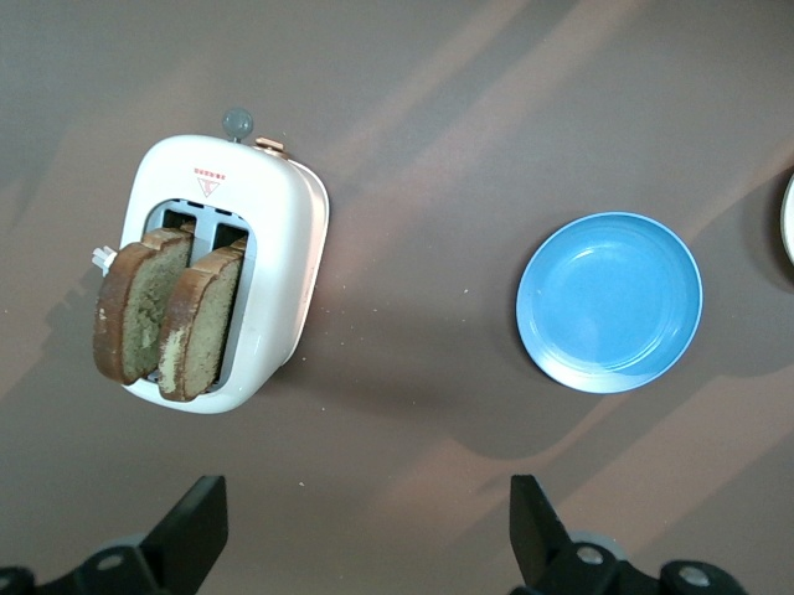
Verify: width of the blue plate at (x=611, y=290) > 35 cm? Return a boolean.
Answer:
False
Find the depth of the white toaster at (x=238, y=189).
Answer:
36.2 cm.
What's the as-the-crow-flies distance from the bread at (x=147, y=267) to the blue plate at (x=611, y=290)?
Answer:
45.7 cm.
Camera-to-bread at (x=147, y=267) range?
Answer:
32.1 cm.
